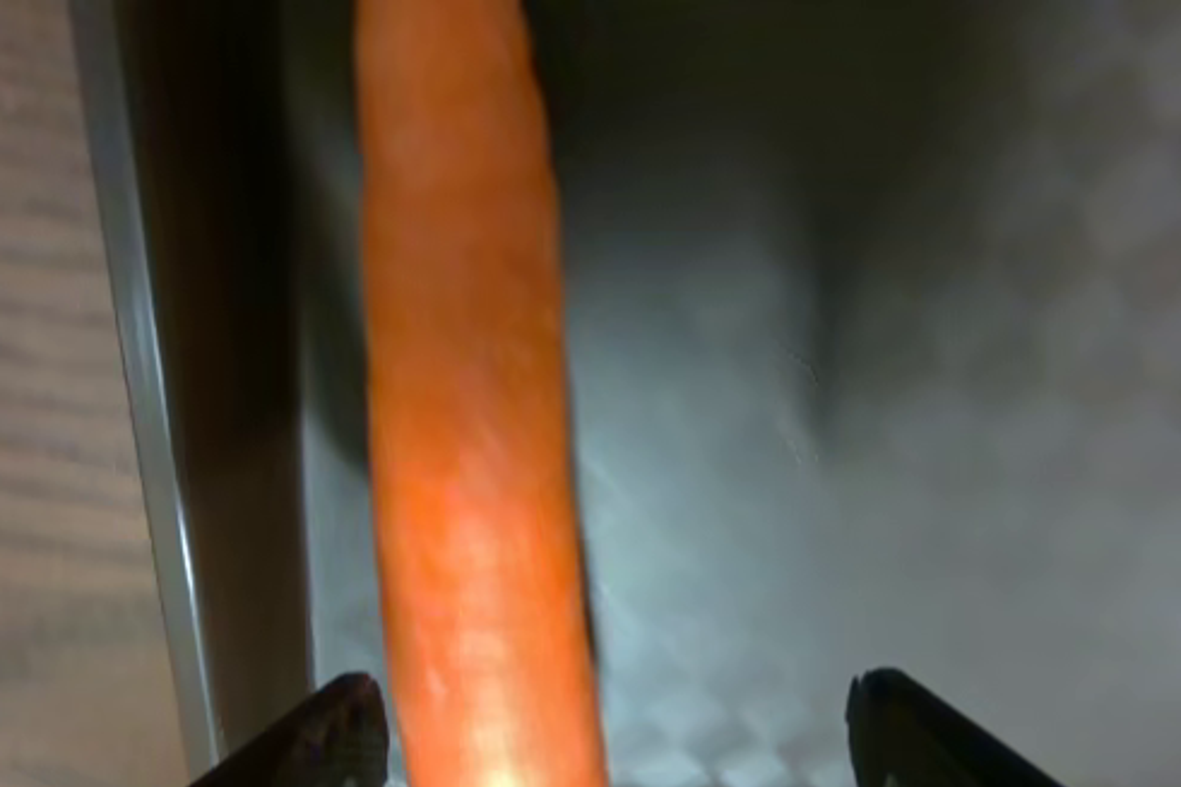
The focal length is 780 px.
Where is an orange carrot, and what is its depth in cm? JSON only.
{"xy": [494, 687], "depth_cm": 9.9}
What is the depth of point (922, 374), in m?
0.113
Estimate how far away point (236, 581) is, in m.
0.109
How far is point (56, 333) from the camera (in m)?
0.097
